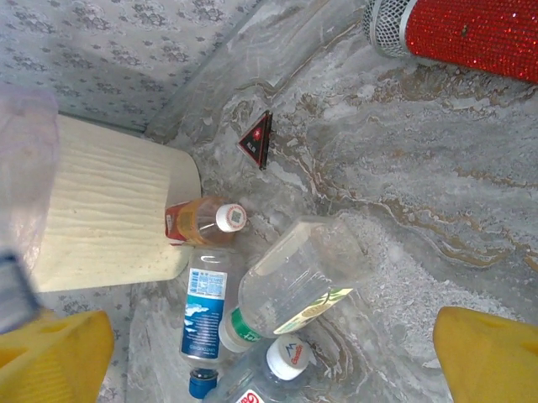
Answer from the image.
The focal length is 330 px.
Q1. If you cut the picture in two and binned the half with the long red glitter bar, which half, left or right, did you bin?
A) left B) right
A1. B

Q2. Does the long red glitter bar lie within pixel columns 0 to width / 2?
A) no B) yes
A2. A

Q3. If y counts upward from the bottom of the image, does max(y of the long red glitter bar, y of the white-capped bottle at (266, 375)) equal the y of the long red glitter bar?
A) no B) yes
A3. B

